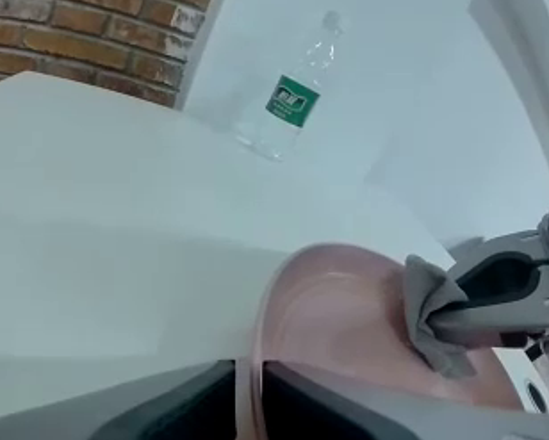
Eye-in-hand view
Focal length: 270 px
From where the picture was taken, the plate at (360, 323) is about 18.3 centimeters away.
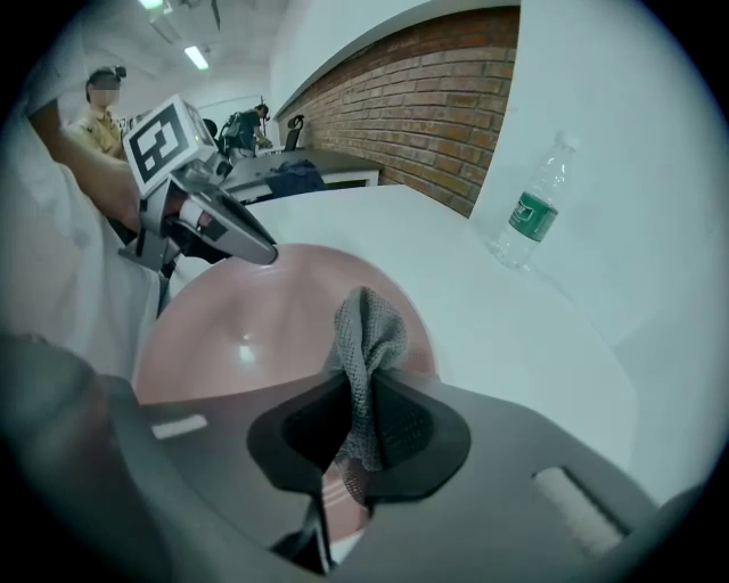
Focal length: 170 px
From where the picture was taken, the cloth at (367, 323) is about 10.7 centimeters away.
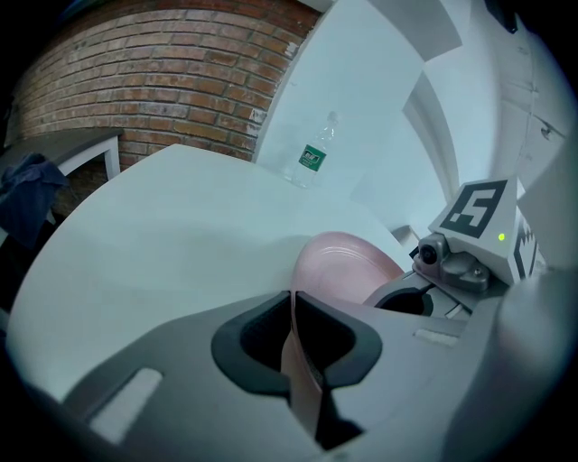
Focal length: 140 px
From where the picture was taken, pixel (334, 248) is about 19.3 centimeters away.
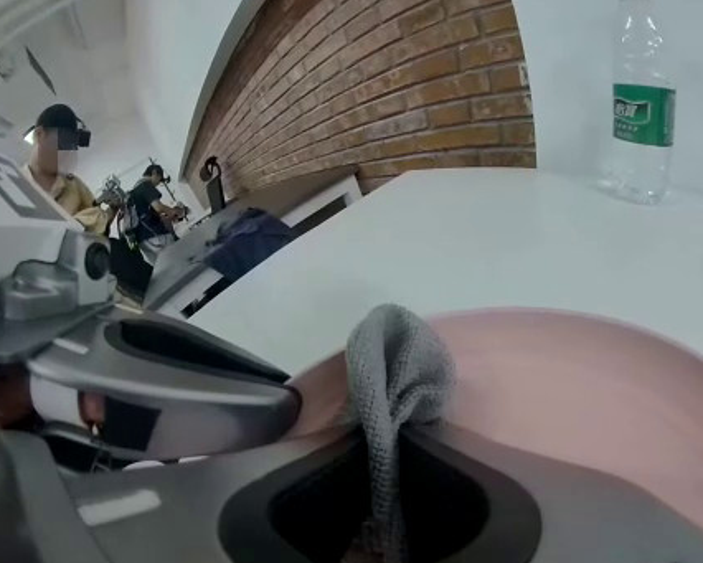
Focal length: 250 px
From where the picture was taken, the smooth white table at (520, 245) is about 18.5 centimeters away.
